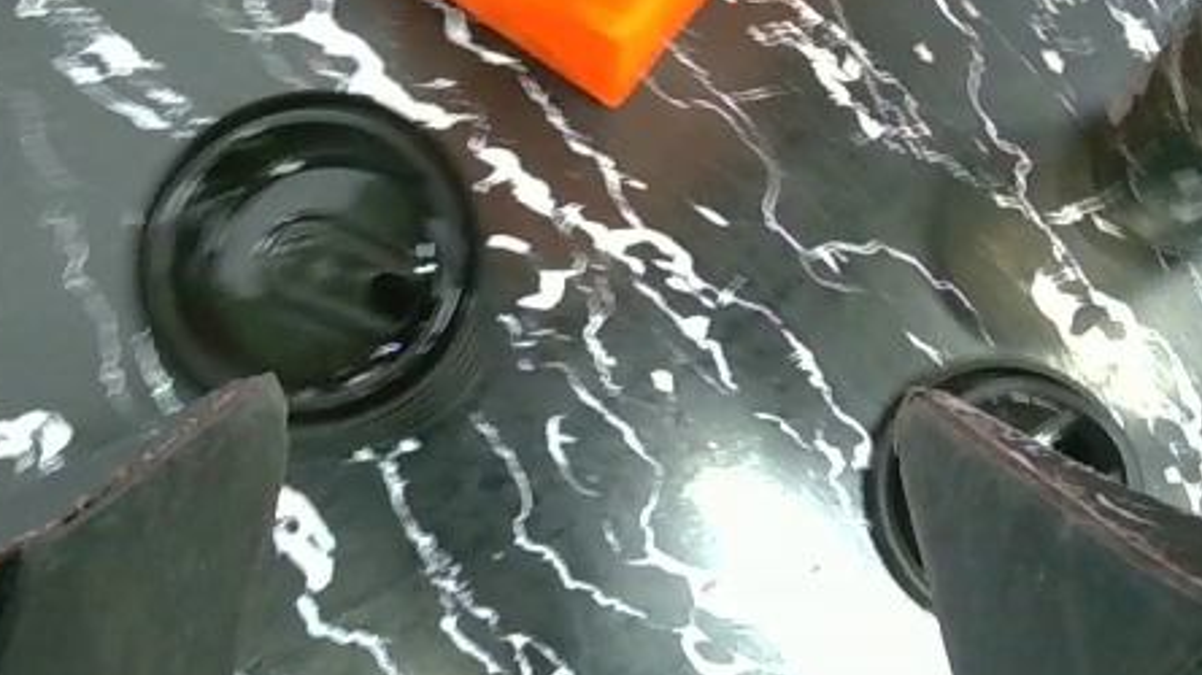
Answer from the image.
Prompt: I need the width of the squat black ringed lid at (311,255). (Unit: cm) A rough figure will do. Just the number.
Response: 9

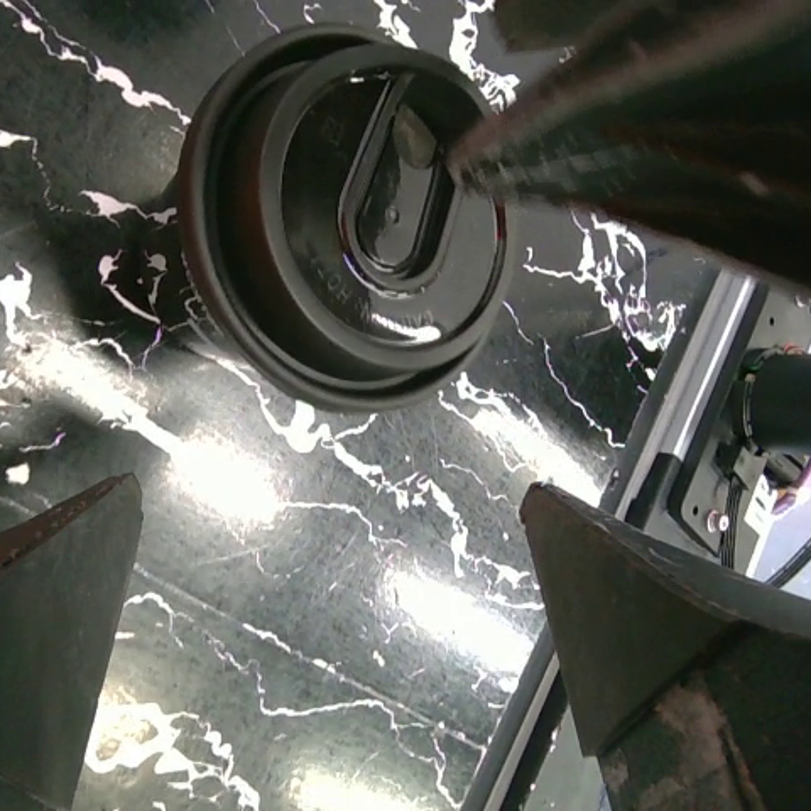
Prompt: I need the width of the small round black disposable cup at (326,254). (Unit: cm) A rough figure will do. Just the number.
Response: 8

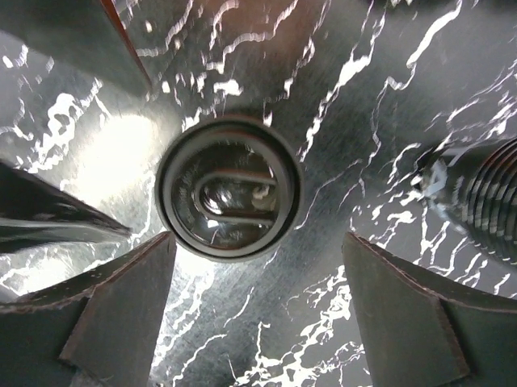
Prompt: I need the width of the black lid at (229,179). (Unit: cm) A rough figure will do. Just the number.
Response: 8

